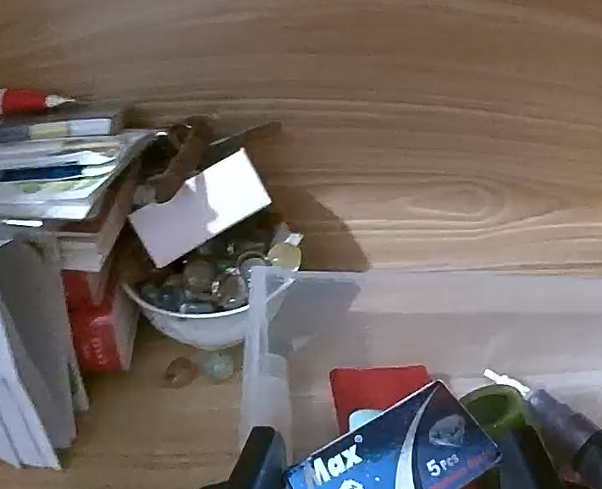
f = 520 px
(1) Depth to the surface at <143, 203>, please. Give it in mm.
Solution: 276 millimetres
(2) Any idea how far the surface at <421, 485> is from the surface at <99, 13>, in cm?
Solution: 30.4 centimetres
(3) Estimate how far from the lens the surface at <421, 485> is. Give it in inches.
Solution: 4.1 inches
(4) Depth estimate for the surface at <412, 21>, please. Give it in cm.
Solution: 30.2 centimetres
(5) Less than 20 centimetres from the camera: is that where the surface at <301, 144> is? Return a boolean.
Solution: False
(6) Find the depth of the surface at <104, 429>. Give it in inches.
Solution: 10.4 inches
